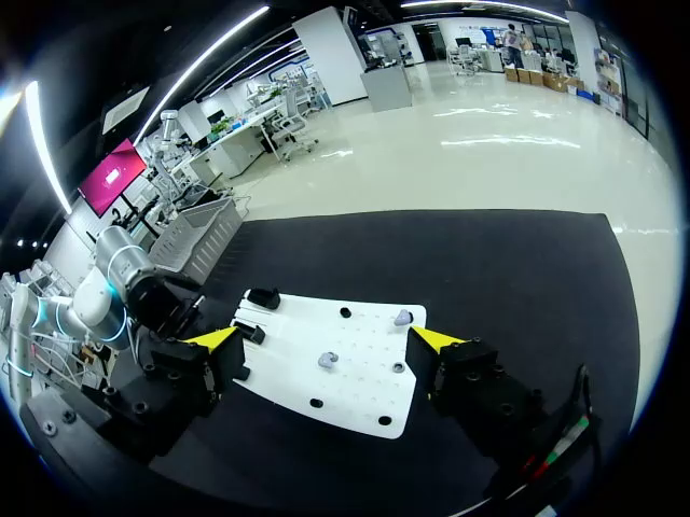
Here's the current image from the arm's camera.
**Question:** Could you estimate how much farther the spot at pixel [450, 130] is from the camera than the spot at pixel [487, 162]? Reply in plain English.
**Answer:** Looks like 1.8 feet.

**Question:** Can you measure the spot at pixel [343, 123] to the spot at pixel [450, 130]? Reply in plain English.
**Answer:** 6.4 feet

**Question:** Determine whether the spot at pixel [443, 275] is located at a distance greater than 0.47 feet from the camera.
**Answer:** Yes

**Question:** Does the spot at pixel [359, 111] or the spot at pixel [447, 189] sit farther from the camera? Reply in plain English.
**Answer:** It would be the spot at pixel [359, 111].

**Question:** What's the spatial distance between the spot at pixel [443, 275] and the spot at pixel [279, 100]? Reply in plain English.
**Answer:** 17.4 feet

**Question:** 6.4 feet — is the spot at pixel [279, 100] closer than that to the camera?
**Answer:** No

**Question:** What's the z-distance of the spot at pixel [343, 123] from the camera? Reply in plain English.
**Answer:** The camera is 11.3 feet from the spot at pixel [343, 123].

